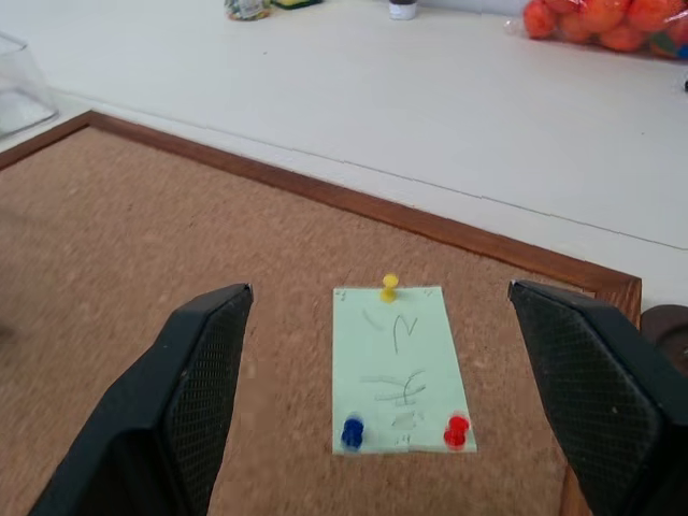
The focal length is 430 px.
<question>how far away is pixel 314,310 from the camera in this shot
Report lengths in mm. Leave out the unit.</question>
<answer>190</answer>
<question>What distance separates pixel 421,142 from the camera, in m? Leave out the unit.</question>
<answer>0.317</answer>
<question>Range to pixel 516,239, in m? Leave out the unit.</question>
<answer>0.239</answer>
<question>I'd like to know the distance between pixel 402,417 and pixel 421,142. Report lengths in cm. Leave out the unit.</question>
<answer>22.2</answer>
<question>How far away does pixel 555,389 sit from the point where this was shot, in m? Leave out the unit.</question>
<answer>0.084</answer>
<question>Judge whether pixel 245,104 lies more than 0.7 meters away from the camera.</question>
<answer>no</answer>
